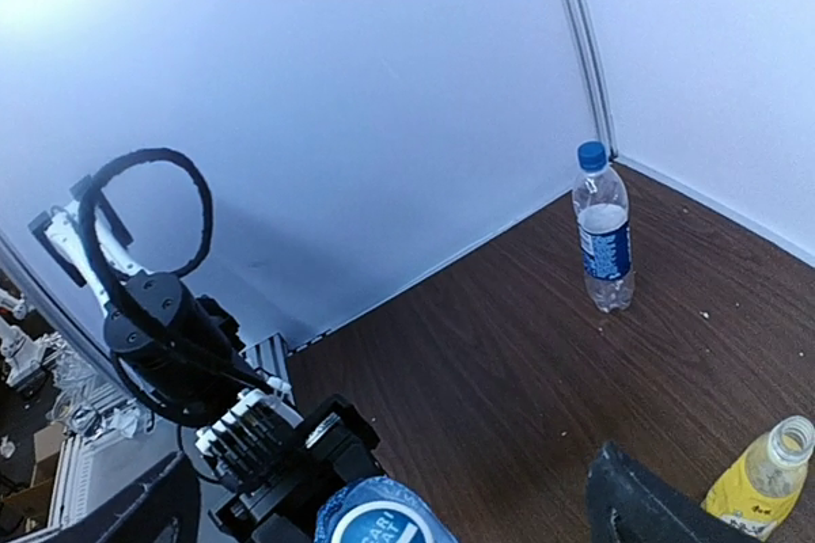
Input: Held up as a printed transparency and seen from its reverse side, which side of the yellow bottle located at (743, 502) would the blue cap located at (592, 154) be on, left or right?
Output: Right.
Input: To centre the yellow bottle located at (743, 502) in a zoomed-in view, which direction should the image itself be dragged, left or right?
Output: Left.
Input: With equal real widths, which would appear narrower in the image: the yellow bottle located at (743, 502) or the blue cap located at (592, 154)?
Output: The blue cap.
